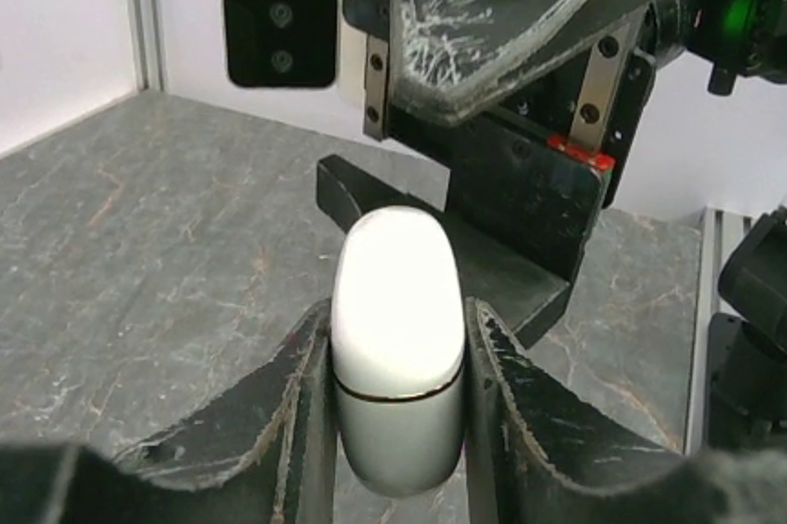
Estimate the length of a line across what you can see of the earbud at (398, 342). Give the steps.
Real span ≈ 5.1 cm
Opposite edges: (398, 208), (398, 497)
Span in pixels = 497 - 208 = 289 px
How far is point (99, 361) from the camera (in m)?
0.51
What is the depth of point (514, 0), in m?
0.15
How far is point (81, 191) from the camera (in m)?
0.70
